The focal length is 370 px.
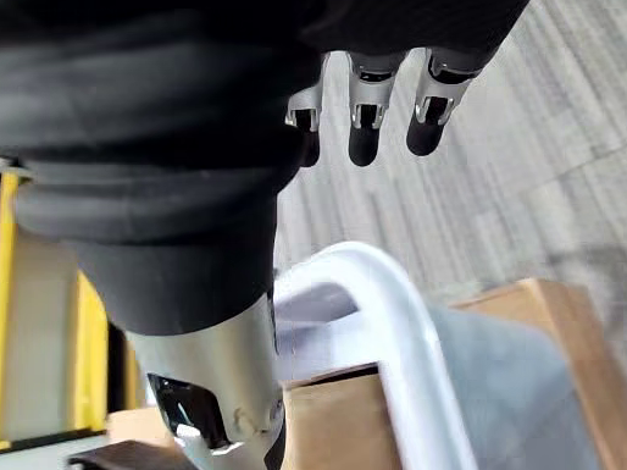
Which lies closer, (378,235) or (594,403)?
(594,403)

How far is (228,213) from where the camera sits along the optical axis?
2.07 inches

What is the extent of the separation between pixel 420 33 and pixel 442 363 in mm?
133

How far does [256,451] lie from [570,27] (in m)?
0.746

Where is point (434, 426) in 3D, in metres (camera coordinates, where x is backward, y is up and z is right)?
(-0.147, -0.077, 0.049)

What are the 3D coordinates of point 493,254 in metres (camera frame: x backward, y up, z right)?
(-0.638, -0.034, 0.312)

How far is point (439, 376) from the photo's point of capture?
155mm

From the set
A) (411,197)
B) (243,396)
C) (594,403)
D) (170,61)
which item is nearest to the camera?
(170,61)

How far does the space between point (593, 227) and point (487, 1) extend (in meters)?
0.598

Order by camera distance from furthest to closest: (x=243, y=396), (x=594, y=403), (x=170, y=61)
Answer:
(x=594, y=403) → (x=243, y=396) → (x=170, y=61)

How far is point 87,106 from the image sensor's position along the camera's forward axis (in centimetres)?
4.6

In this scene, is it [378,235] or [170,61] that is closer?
[170,61]

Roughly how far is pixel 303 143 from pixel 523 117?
679 millimetres

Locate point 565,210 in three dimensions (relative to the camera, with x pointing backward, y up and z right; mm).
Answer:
(-559, 37, 384)

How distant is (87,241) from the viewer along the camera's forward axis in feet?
0.168

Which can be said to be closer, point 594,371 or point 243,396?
point 243,396

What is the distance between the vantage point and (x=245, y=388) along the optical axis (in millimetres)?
67

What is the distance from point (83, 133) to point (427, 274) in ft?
2.439

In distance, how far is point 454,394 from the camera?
0.154 meters

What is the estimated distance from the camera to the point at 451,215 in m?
0.705

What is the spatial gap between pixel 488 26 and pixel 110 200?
2.93 inches

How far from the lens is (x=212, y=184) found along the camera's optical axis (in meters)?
0.052

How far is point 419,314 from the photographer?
0.169m
